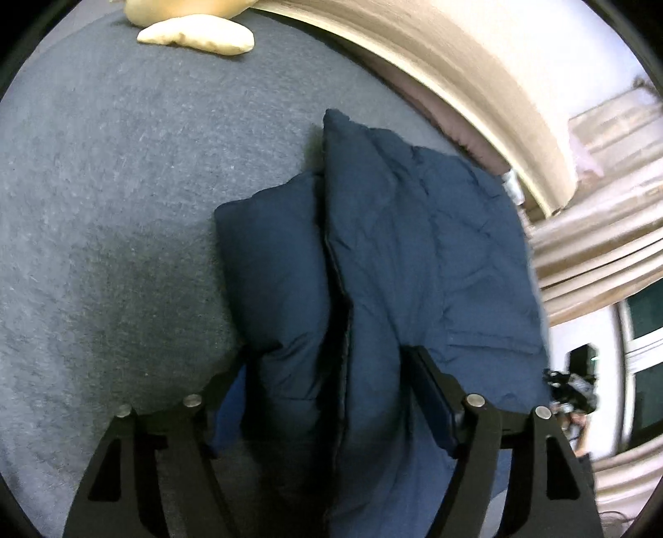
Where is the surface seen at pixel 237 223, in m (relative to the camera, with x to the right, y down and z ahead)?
(-0.043, -0.027, 0.108)

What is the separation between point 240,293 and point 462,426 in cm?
10.0

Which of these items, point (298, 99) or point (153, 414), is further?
point (298, 99)

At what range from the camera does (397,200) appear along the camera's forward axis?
0.15 metres

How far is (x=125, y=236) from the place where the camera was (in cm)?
8.0

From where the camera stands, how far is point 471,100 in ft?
0.94

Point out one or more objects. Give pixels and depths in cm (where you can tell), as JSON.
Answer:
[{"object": "grey bed cover", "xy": [124, 206], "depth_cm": 8.1}, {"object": "wooden headboard", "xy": [456, 62]}, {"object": "puffy navy jacket", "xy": [414, 248], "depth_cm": 14.0}, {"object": "yellow plush toy", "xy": [199, 35]}]

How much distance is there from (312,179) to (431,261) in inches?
3.37

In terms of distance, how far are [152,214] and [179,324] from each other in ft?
0.17

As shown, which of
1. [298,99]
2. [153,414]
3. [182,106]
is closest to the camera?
[153,414]

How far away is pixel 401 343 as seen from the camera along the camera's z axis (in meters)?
0.12

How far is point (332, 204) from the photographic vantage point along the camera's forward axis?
11.9 cm

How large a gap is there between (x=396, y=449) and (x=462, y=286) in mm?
134

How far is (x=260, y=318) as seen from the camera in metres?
0.10

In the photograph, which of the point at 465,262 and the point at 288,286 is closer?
the point at 288,286

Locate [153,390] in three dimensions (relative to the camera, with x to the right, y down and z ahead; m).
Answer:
(-0.069, 0.042, 0.074)

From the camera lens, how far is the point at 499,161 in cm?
42.7

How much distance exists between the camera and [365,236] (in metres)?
0.12
